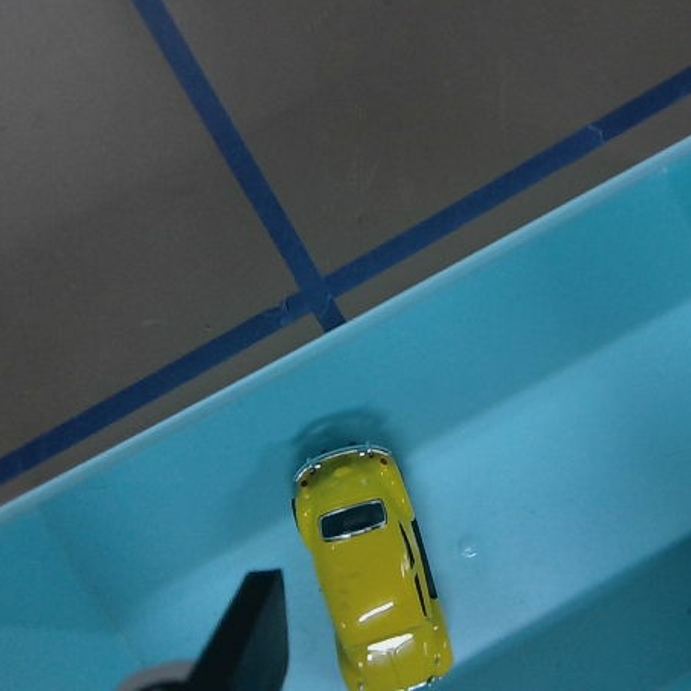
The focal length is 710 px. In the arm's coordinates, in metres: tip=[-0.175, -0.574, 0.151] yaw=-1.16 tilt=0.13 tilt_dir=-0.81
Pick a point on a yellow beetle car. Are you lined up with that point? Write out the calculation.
Yellow beetle car: at (351, 504)
Spot straight below the gripper: (430, 438)
Offset right in the image: about -0.034 m
Offset up in the image: about -0.019 m
Image right, in the arm's axes = (cos(yaw), sin(yaw)) = (cos(-1.16), sin(-1.16)) = (0.399, -0.917)
Image up, in the arm's axes = (-sin(yaw), cos(yaw)) = (0.917, 0.399)
Move = offset right * image right + offset up * image up = -0.034 * (0.399, -0.917) + (-0.019) * (0.917, 0.399) = (-0.031, 0.024) m
Goal = tip + move = (-0.175, -0.574) + (-0.031, 0.024) = (-0.206, -0.550) m
Distance to move = sqrt((-0.031)^2 + 0.024^2) = 0.039 m
Lined up (within 0.02 m)? 0.039 >= 0.02, so no
